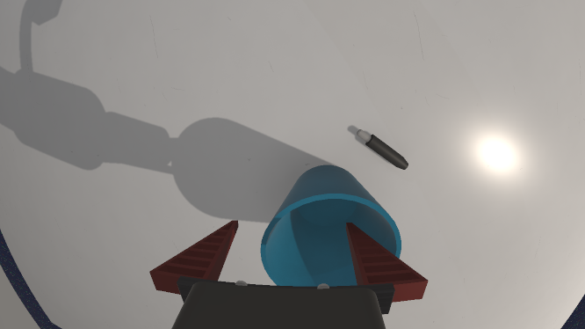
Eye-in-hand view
Is the cup right of the gripper or left of it? -> right
Sideways distance, fingertips to the plug? -> 0.068 meters to the right
By how much, and which way, is the spot at pixel (463, 201) off to the side of the gripper? -> 0.156 meters to the right
